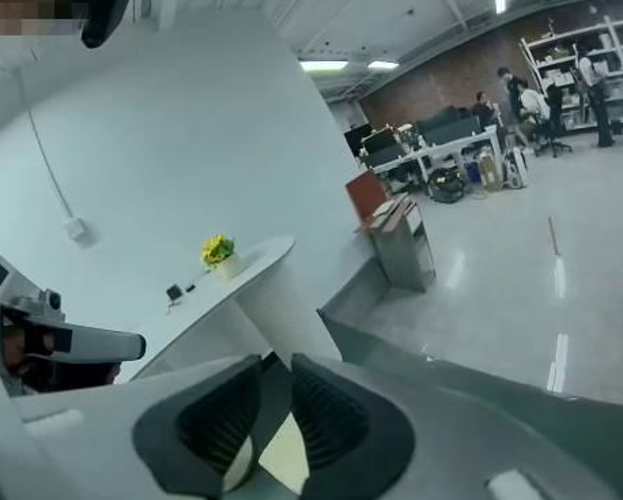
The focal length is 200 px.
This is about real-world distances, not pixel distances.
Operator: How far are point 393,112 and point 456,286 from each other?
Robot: 558 cm
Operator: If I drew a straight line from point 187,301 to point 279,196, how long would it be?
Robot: 85 cm
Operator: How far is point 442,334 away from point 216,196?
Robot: 165 cm
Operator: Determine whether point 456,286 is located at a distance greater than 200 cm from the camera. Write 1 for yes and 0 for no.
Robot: 0
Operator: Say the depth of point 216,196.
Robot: 105 cm
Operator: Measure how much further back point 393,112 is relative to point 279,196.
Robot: 380 cm
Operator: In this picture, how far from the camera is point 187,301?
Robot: 73 cm
